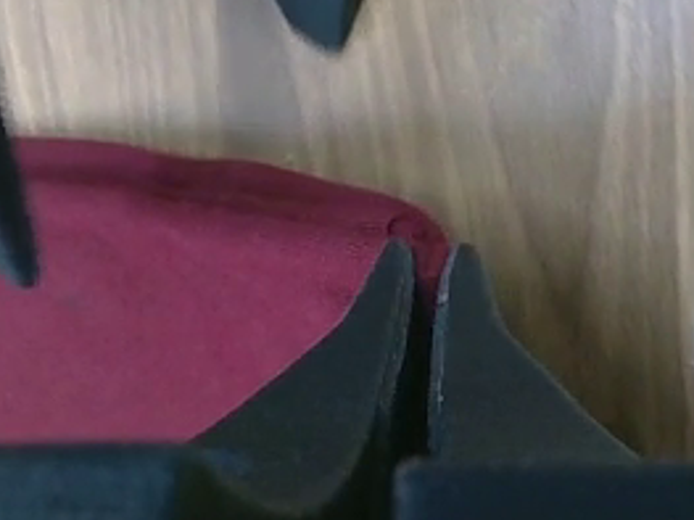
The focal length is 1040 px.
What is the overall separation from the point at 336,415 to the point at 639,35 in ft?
0.422

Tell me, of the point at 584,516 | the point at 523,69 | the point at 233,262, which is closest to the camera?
the point at 584,516

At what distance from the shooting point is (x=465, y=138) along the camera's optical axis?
0.212m

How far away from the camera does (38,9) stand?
0.260 m

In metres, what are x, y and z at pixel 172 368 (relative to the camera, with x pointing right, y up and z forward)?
(-0.040, -0.024, 0.250)

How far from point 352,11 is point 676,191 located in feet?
0.252

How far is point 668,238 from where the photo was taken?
0.642ft

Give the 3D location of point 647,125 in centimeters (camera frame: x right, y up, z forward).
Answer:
(5.8, 2.6, 19.3)

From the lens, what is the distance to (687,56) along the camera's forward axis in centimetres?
18.6

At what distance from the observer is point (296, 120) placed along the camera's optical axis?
0.757 feet

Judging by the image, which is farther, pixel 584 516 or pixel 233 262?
pixel 233 262

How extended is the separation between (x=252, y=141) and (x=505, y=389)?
0.505 feet

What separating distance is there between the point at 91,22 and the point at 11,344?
8.3 cm

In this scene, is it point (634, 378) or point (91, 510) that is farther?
point (634, 378)

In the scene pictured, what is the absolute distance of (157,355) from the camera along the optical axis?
0.826 ft

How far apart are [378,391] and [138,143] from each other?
17.2 centimetres

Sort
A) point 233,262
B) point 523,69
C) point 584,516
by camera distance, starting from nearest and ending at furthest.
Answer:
point 584,516 → point 523,69 → point 233,262

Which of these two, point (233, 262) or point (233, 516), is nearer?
point (233, 516)

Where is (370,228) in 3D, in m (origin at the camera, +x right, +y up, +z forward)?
(0.005, 0.007, 0.219)

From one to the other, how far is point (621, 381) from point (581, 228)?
0.032m

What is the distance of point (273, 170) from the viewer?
0.234 metres

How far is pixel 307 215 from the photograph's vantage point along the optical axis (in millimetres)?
227

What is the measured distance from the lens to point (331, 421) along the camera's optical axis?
8.8 cm
